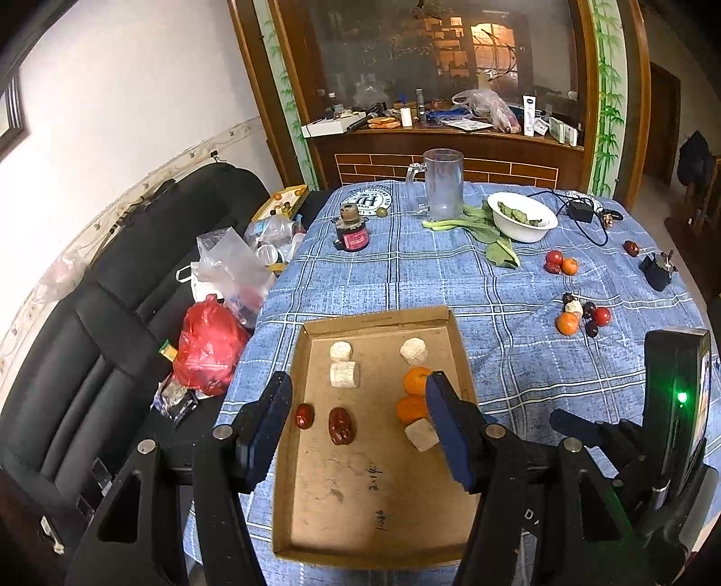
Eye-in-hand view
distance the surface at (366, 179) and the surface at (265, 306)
0.928 m or so.
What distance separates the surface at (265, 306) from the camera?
Somewhere near 0.466 m.
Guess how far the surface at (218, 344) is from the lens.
0.668 m.
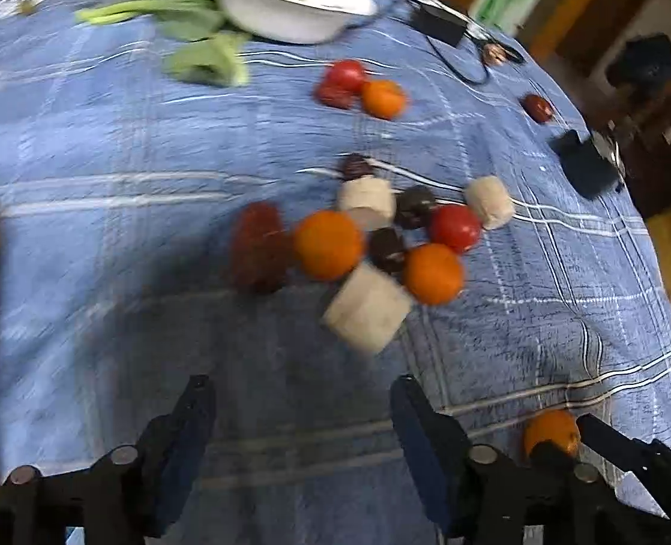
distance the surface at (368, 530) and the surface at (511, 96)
0.448 m or so.
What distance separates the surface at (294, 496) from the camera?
Somewhere near 0.132 m.
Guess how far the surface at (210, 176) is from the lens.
0.190 m.
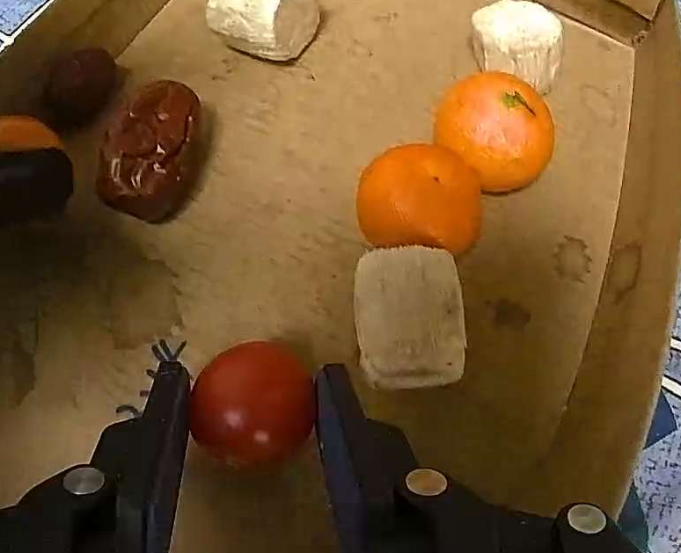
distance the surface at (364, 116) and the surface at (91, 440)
0.129 m or so.
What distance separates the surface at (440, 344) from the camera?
Somewhere near 0.118 m.
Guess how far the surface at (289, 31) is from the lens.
0.165 m.
